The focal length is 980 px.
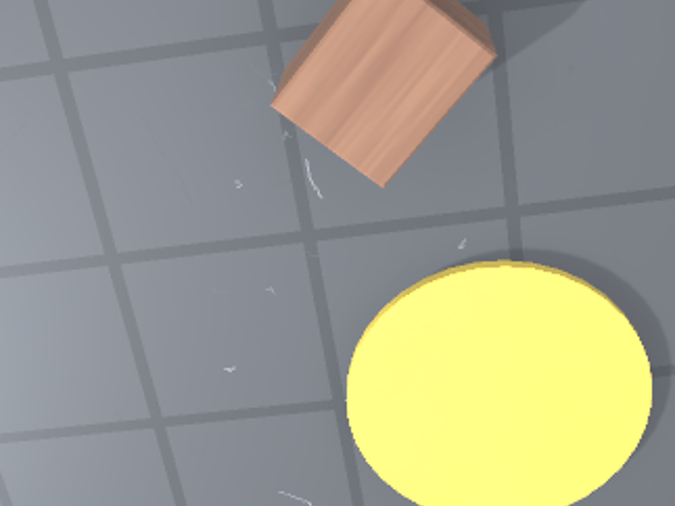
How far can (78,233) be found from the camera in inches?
11.06

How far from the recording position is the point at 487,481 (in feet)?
1.008

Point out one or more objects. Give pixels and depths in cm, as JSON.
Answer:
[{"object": "block", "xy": [383, 65], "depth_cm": 22.1}, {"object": "coaster", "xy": [498, 389], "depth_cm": 29.2}]

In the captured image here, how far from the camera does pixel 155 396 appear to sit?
0.304 metres

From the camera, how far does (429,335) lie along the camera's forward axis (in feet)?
0.935

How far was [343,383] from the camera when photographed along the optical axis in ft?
0.980

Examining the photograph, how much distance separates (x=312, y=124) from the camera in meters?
0.228
